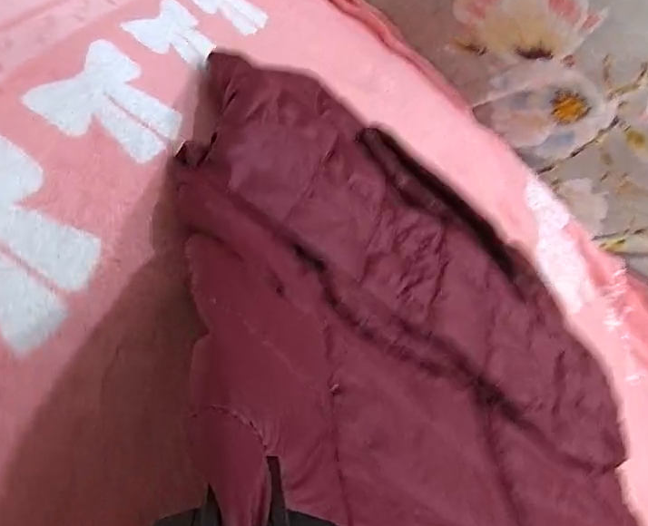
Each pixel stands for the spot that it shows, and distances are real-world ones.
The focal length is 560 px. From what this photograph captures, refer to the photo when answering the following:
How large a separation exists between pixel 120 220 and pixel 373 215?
0.440ft

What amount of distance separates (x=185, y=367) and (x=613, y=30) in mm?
752

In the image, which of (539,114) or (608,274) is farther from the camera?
(608,274)

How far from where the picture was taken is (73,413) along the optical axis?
199 mm

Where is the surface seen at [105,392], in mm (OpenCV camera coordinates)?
(-90, 53, 215)

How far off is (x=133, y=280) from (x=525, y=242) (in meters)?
0.62

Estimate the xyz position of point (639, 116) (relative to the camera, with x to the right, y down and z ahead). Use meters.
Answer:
(0.525, -0.251, 0.796)

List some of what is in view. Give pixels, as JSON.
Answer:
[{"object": "maroon jacket", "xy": [410, 316]}]

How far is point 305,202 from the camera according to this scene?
0.27 metres

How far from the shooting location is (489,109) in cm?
85.4

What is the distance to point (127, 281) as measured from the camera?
257 millimetres

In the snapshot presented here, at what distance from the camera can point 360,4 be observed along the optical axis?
0.74 m

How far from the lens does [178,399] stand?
0.784 ft

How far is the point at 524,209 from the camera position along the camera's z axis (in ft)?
2.70

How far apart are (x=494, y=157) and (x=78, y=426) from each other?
0.74 meters

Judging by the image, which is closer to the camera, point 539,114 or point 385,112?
point 385,112

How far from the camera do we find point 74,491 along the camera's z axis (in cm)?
18.1

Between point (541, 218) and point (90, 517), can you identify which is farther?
point (541, 218)
